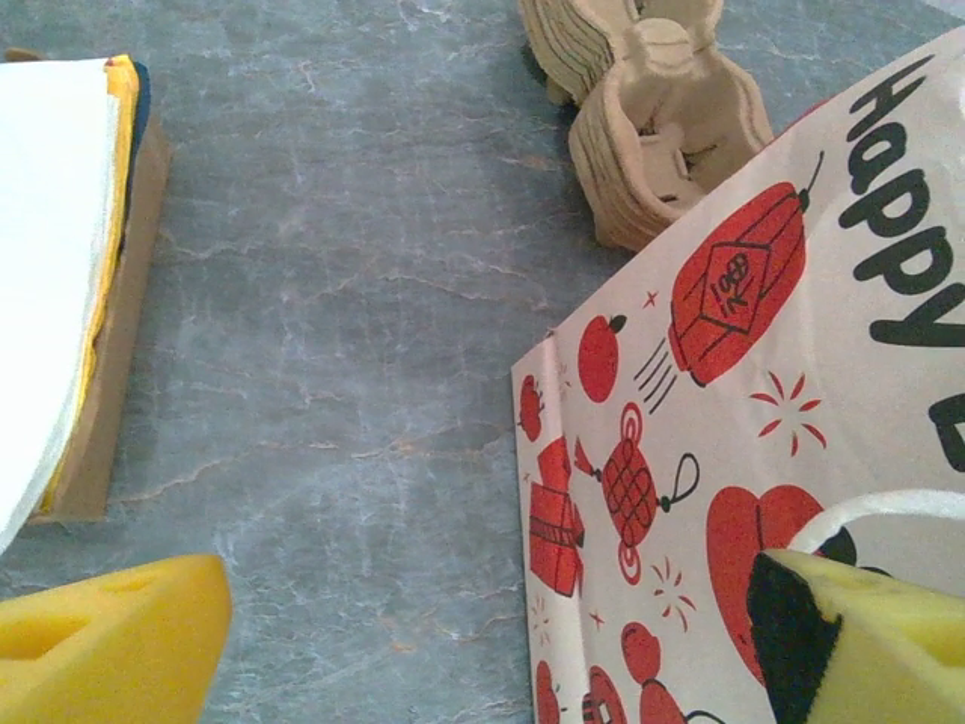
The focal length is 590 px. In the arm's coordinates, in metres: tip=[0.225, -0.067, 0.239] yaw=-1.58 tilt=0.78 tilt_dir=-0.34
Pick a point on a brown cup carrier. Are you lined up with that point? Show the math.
Brown cup carrier: pixel (671, 121)
Going straight down, the gripper lands at: (353, 548)
Offset right in the image ~ 0.178 m
Offset up in the image ~ 0.253 m
Image right, in the arm's axes = (cos(yaw), sin(yaw)) = (cos(-1.58), sin(-1.58)) = (-0.009, -1.000)
Image up, in the arm's axes = (-sin(yaw), cos(yaw)) = (1.000, -0.009)
Move = offset right * image right + offset up * image up = 0.178 * (-0.009, -1.000) + 0.253 * (1.000, -0.009) = (0.251, -0.180) m
Goal = tip + move = (0.225, -0.067) + (0.251, -0.180) = (0.476, -0.247) m
Distance to move = sqrt(0.251**2 + (-0.180)**2) = 0.309 m
Lined up (within 0.02 m)? 0.309 >= 0.02, so no
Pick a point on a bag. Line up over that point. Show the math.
Bag: pixel (762, 377)
Going straight down, the gripper lands at: (353, 548)
Offset right in the image ~ 0.088 m
Offset up in the image ~ 0.047 m
Image right, in the arm's axes = (cos(yaw), sin(yaw)) = (cos(-1.58), sin(-1.58)) = (-0.009, -1.000)
Image up, in the arm's axes = (-sin(yaw), cos(yaw)) = (1.000, -0.009)
Move = offset right * image right + offset up * image up = 0.088 * (-0.009, -1.000) + 0.047 * (1.000, -0.009) = (0.046, -0.088) m
Goal = tip + move = (0.225, -0.067) + (0.046, -0.088) = (0.271, -0.155) m
Distance to move = sqrt(0.046**2 + (-0.088)**2) = 0.099 m
Lined up before moving (within 0.02 m)? 0.099 >= 0.02, so no
